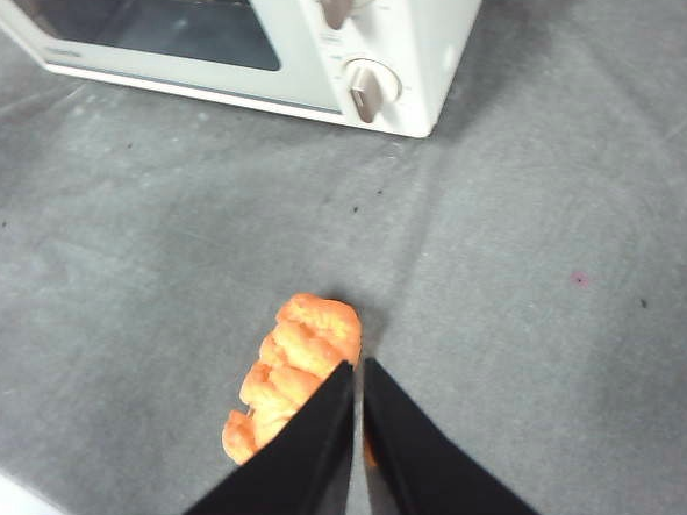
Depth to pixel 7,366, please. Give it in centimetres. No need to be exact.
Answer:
40 cm
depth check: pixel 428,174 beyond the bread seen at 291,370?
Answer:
yes
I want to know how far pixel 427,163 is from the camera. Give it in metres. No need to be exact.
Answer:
0.38 m
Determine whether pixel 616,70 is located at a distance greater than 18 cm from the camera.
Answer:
yes
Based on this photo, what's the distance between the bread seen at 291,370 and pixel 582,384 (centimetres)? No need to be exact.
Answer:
17 cm
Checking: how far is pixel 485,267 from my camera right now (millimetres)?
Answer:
342 mm
